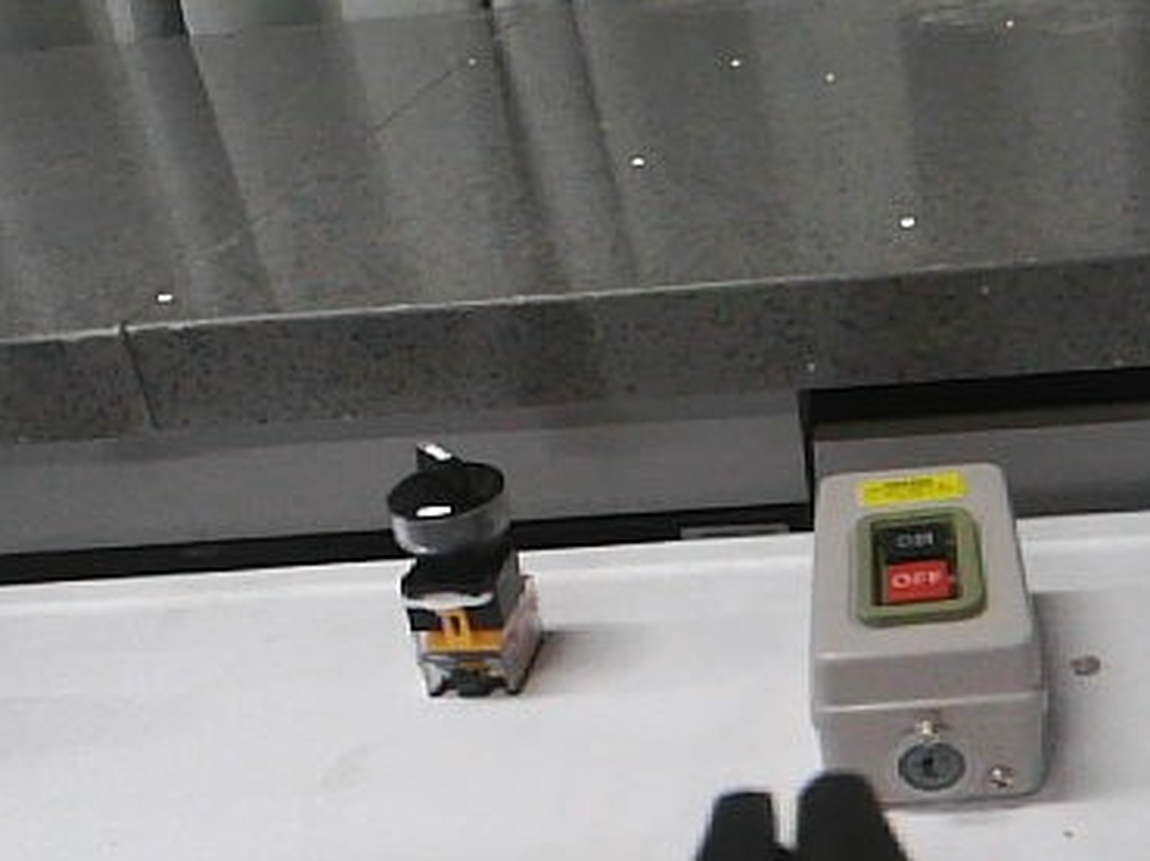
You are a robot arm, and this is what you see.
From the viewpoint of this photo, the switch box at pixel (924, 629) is 381 mm away.
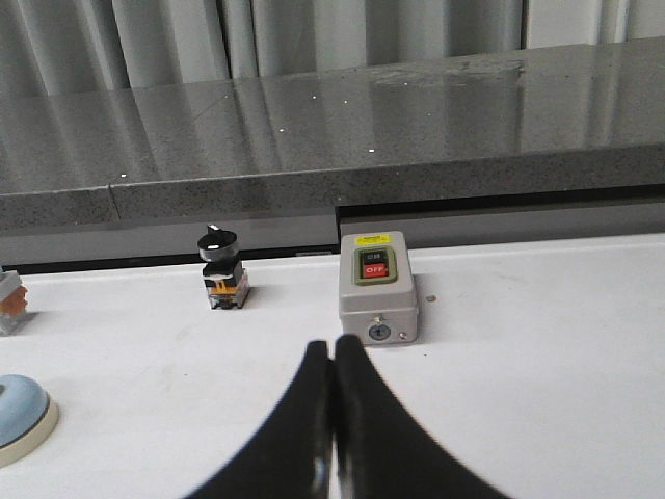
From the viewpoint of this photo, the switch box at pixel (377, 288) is 379 mm away.
